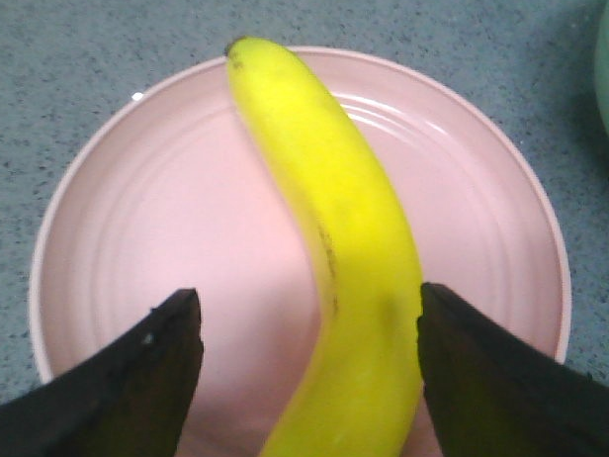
(1) For this image, determine the depth of the surface at (4, 33). Answer in cm. Roughly is fine. Format: JSON
Solution: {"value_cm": 26}
(2) Of the surface at (176, 384) and the surface at (49, 194), which has the smaller depth? Format: JSON
Solution: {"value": "surface at (176, 384)"}
(3) Could you tell me how far apart the surface at (95, 318) and the surface at (40, 245) really are (cm)? Roughly is fine. Format: JSON
Solution: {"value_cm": 3}
(4) Compute the norm of the vector from the surface at (219, 75) to the surface at (4, 33). Answer in cm. Roughly is fine. Format: JSON
Solution: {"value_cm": 13}
(5) Between the surface at (176, 384) and the surface at (49, 194), how far is it (cm)? Roughly is fine. Format: JSON
Solution: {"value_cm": 16}
(6) Tell me how far into the scene the surface at (40, 245) sits, measured from the camera. Answer in cm. Roughly is fine. Format: JSON
Solution: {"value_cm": 18}
(7) Distance of the surface at (455, 12) from the lens (cm)? Roughly is fine. Format: JSON
Solution: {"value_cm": 30}
